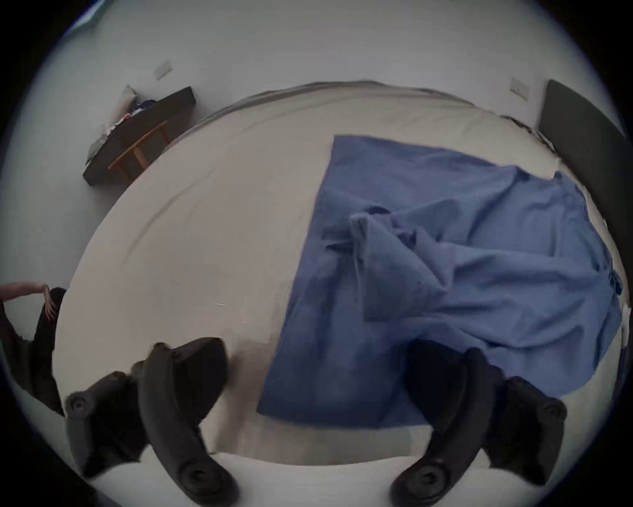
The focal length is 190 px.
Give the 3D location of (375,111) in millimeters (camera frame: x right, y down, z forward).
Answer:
(115, -279, 285)

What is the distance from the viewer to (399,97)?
0.377 m

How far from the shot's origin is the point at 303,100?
0.395 m

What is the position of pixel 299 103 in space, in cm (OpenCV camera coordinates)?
(-4.2, -37.8, 37.1)

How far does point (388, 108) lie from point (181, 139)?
0.621 m

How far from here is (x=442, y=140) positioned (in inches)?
8.16

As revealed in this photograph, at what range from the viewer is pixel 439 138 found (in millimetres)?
210

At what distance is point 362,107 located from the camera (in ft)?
0.996

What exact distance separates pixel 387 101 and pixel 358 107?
0.124m

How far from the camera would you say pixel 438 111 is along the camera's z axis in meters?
0.309

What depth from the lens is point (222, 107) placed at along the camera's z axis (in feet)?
2.857

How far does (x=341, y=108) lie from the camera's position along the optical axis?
0.307m

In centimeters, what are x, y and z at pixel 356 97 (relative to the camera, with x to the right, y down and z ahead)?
(10.4, -41.3, 37.2)

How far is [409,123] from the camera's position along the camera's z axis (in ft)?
0.800
